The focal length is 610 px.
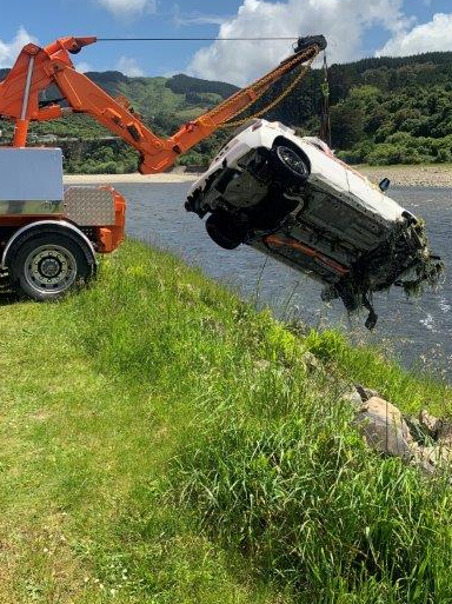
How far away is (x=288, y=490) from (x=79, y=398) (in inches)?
94.1

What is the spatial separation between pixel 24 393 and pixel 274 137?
440 centimetres

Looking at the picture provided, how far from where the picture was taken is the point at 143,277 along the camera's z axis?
10059mm

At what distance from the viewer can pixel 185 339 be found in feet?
21.6

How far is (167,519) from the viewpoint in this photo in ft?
12.6

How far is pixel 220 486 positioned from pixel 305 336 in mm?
5210

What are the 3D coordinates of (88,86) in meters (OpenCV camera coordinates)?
(-2.22, -3.51, 9.82)

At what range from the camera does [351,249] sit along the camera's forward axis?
28.9 ft

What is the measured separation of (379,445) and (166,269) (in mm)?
8760

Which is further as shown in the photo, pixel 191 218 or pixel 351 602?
pixel 191 218

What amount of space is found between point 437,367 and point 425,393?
7.18 ft

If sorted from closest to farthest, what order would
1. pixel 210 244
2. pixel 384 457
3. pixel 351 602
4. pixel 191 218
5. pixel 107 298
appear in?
pixel 351 602 < pixel 384 457 < pixel 107 298 < pixel 210 244 < pixel 191 218

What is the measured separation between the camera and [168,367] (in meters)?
5.93

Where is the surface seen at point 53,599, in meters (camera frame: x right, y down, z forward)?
(-0.88, 1.51, 3.26)

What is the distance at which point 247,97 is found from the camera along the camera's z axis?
11.3m

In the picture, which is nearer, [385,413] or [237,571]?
[237,571]

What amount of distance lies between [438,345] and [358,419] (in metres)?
6.39

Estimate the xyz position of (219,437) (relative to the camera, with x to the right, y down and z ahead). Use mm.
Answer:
(-42, 948, 4361)

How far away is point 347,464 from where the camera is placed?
13.3ft

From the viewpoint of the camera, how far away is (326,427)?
431 cm

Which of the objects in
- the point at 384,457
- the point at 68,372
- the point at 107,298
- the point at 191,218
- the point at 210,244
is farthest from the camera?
the point at 191,218

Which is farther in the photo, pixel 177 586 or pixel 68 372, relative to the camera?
pixel 68 372

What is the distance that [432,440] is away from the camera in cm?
525
